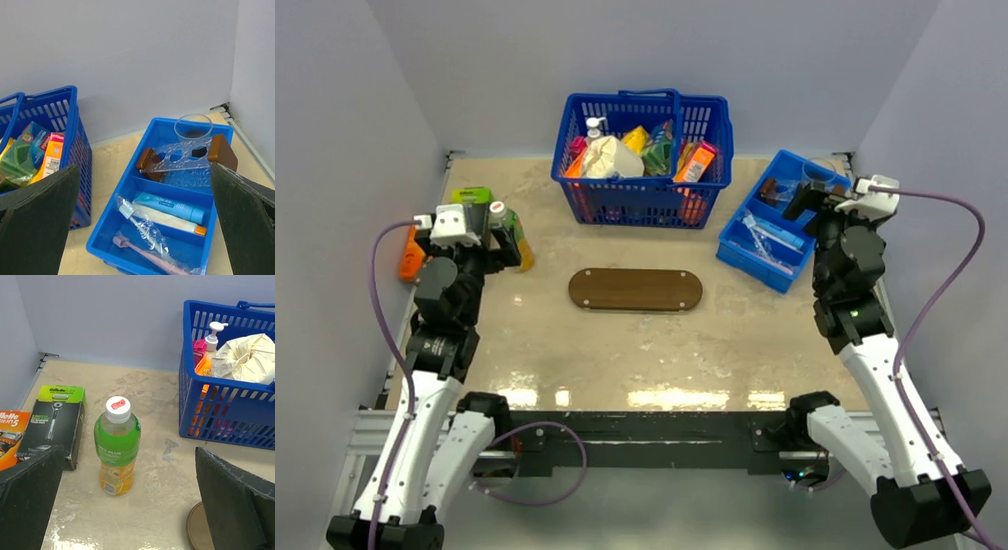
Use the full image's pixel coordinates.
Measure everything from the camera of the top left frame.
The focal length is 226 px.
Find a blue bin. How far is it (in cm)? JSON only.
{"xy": [110, 204], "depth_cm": 43.0}
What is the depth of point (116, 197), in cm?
43.0
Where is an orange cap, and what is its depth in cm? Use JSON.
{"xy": [201, 231], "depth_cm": 40.9}
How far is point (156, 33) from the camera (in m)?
0.527
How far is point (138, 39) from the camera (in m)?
0.530
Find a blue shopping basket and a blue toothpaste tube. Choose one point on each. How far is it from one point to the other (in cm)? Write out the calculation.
Blue shopping basket: at (71, 135), depth ~ 40.5 cm
Blue toothpaste tube: at (171, 206), depth ~ 45.7 cm
Difference in the image plane ~ 23.5 cm
Depth difference = 45.7 - 40.5 = 5.2 cm
Distance = sqrt(difference in the image plane**2 + depth difference**2) = sqrt(23.5**2 + 5.2**2) = 24.1 cm
